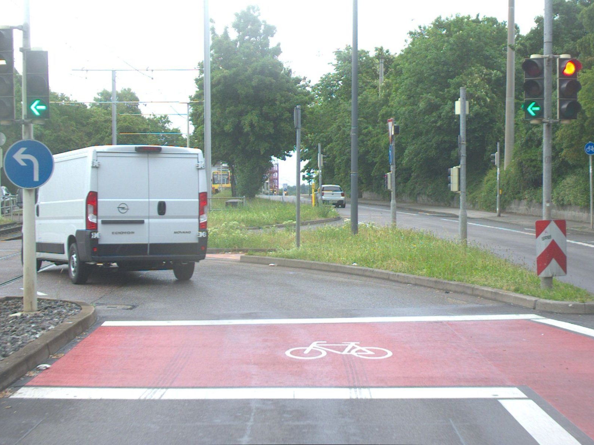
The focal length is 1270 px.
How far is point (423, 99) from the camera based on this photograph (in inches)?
2969

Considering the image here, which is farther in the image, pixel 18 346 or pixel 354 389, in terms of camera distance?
pixel 18 346

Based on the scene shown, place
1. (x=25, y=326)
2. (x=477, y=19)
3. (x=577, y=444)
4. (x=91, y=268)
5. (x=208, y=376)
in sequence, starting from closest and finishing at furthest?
1. (x=577, y=444)
2. (x=208, y=376)
3. (x=25, y=326)
4. (x=91, y=268)
5. (x=477, y=19)

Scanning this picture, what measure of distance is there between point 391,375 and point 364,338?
246 cm

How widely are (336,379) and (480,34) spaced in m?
65.8

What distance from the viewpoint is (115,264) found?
65.1 ft

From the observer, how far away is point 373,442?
773 cm

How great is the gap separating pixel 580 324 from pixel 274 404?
6.10 metres

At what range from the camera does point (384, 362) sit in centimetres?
1141

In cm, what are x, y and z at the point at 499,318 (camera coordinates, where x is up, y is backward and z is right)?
(-112, -1488, 237)

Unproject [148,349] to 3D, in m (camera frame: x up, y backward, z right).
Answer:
(-1.22, -12.30, -1.43)

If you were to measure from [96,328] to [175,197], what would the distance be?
6.37m

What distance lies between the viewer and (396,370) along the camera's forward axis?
424 inches

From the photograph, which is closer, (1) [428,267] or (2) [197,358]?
(2) [197,358]

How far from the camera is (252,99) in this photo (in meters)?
71.6

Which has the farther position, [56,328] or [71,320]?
[71,320]

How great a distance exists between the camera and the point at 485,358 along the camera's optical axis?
1154 centimetres

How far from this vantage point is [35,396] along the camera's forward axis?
943cm

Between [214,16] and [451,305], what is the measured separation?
160 ft

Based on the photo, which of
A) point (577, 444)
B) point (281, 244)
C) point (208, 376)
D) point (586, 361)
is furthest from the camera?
point (281, 244)

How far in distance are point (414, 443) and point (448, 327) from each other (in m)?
6.26

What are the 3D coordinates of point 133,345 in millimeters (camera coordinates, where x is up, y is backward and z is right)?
(-1196, -12438, -1598)

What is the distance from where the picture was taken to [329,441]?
312 inches
